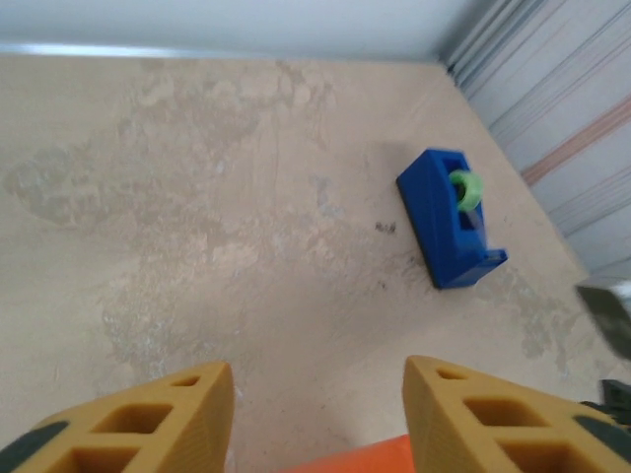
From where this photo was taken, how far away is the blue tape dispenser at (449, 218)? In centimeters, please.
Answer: 41.5cm
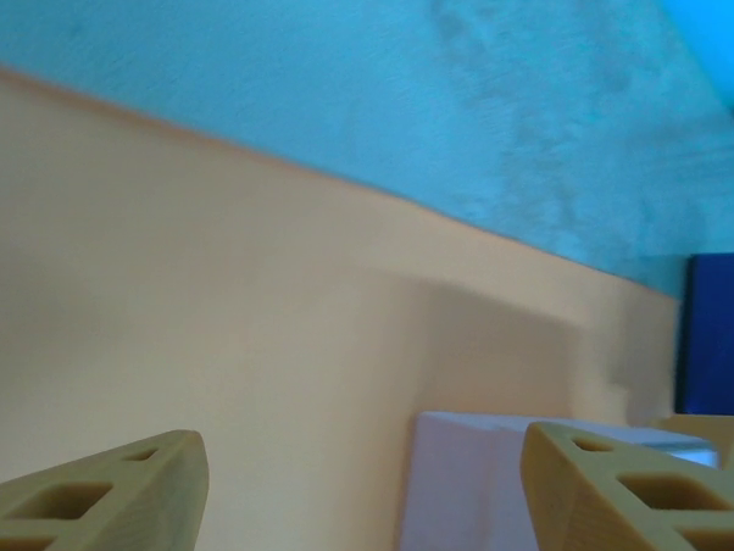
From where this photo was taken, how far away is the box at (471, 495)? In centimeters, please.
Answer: 15.9cm
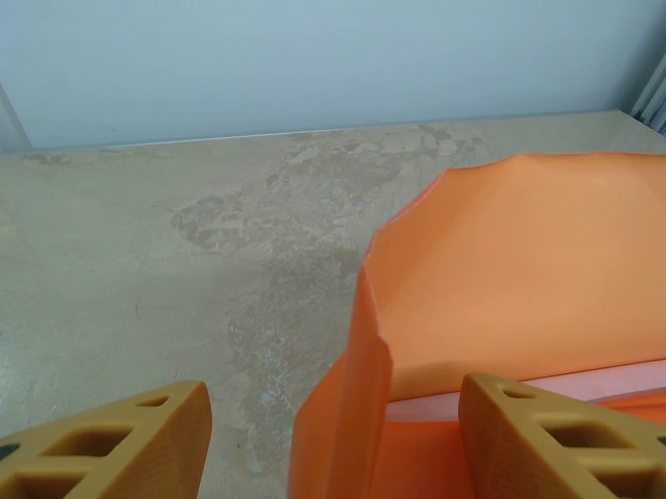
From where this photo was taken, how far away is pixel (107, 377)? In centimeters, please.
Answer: 25.8cm
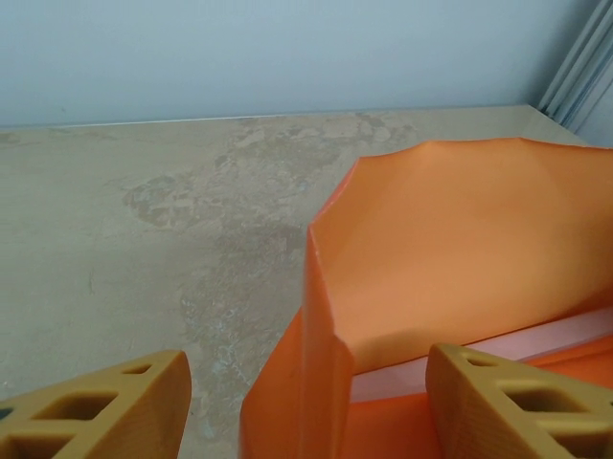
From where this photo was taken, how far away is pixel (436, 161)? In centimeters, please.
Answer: 9.9cm
